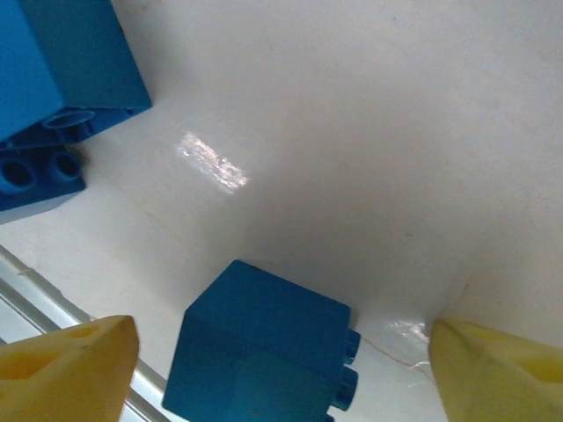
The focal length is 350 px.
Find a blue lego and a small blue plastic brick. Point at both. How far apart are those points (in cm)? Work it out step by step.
Blue lego: pixel (266, 346), depth ≈ 7.8 cm
Small blue plastic brick: pixel (71, 83), depth ≈ 7.8 cm
Gap in the image plane ≈ 7.4 cm
Depth gap = 7.8 − 7.8 = 0.0 cm
Total distance = √(gap in the image plane² + depth gap²) = √(7.4² + 0.0²) = 7.4 cm
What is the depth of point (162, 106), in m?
0.101
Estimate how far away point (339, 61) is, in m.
0.086
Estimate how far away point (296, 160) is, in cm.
9.5
